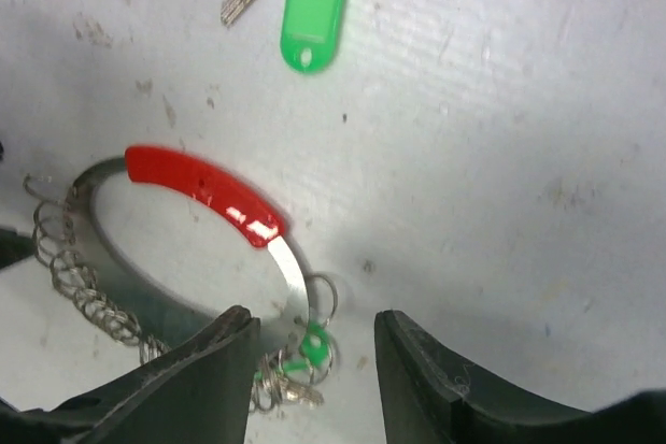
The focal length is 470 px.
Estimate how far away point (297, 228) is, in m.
0.195
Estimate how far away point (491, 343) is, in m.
0.182
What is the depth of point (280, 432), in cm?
22.5
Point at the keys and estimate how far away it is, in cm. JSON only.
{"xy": [312, 30], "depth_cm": 17.1}
